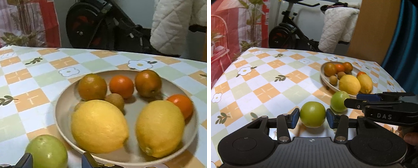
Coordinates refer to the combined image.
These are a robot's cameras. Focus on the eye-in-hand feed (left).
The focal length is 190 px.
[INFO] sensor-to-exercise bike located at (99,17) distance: 1.195 meters
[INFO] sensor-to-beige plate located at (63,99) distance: 0.275 meters
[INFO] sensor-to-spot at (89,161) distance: 0.115 meters
